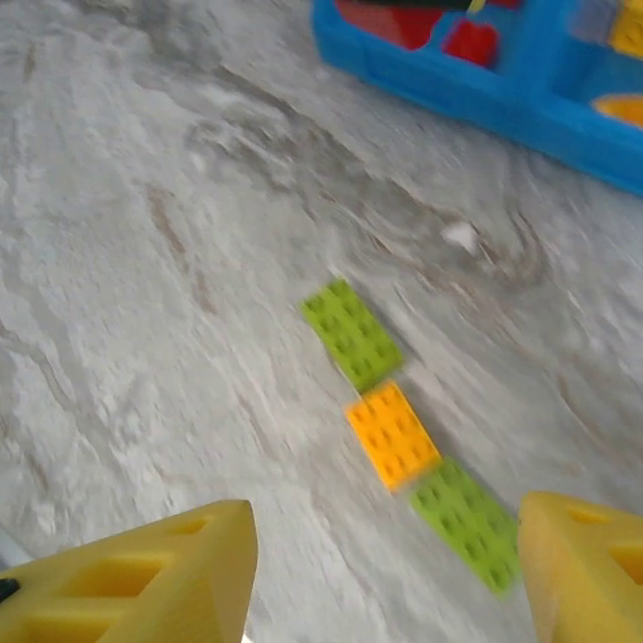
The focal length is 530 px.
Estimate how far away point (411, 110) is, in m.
0.37
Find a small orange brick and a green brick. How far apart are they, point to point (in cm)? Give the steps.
Small orange brick: at (397, 442), depth ≈ 26.7 cm
Green brick: at (361, 347), depth ≈ 28.9 cm
Gap in the image plane ≈ 5.1 cm
Depth gap = 28.9 − 26.7 = 2.2 cm
Distance = √(gap in the image plane² + depth gap²) = √(5.1² + 2.2²) = 5.6 cm
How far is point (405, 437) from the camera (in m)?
0.27
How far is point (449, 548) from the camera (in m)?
0.26
